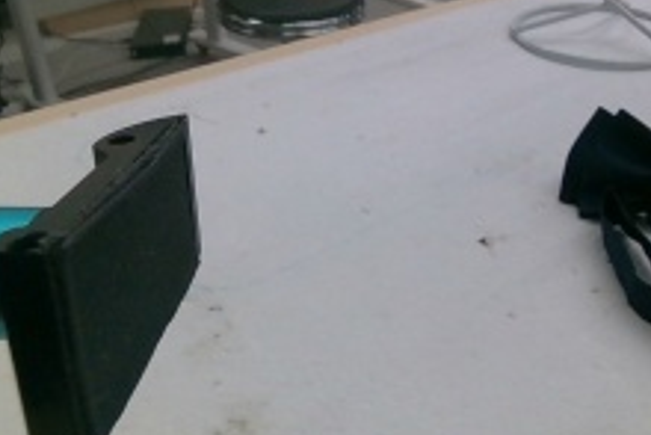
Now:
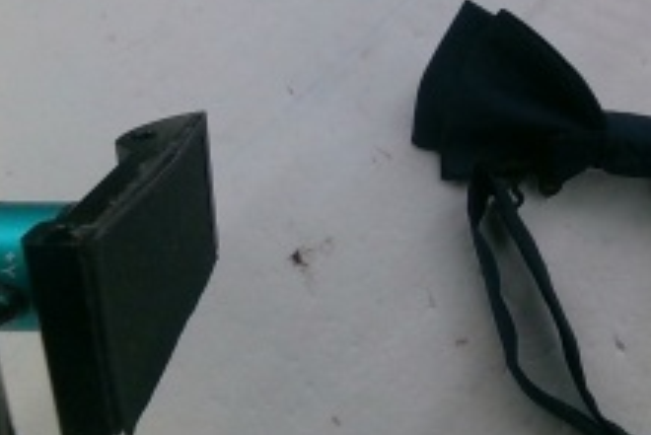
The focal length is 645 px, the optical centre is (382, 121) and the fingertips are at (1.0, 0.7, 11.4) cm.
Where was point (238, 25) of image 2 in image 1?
[441, 139]
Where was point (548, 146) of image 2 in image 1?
out of view
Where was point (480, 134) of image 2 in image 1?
[608, 182]
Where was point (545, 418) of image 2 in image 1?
out of view
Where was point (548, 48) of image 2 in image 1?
out of view
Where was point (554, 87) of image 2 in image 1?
out of view
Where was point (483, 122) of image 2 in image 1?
[609, 176]
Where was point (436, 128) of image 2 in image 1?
[577, 183]
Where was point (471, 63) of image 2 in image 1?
[602, 141]
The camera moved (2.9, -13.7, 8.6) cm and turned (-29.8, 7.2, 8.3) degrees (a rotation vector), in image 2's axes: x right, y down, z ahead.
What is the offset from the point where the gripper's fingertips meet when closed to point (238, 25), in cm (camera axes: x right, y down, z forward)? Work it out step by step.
In image 1: (441, 139)
Lens distortion: small
Corrected for the turn = (441, 139) rotated by (29.8, -7.2, -8.3) degrees = (336, -227)
Disparity in y = -227 − 25 = -252 px
Pixels from centre = -227 − 121 = -348 px
Depth = (focal length × move down − pixels from centre × move ahead) / disparity = (645 × (-13.7) − (-348) × 8.6) / (-252) = (-8836.5 − (-2992.8)) / (-252) = -5843.7 / (-252) = 23.2 cm
Right of the camera = (x − centre x) × depth / focal length = (238 − 382) × 23.2 / 645 = -5.2 cm
Down from the camera = (y − centre y) × depth / focal length = (25 − 121) × 23.2 / 645 = -3.5 cm
Offset = (right, down, depth) − fingertips = (-5.2, -3.5, 23.2) − (1.0, 0.7, 11.4) = (-6.2, -4.2, 11.8) cm
Would the fingertips close on that exact spot? no
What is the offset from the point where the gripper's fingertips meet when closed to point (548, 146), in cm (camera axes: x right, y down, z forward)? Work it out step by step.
In image 1: out of view, so can't triangulate
Depth by eye ≈ 17.8 cm
Right of the camera = (x − centre x) × depth / focal length = (548 − 382) × 17.8 / 645 = 4.6 cm
Down from the camera = (y − centre y) × depth / focal length = (146 − 121) × 17.8 / 645 = 0.7 cm
Offset = (right, down, depth) − fingertips = (4.6, 0.7, 17.8) − (1.0, 0.7, 11.4) = (3.6, 0.0, 6.4) cm
Would the fingertips close on that exact spot? no
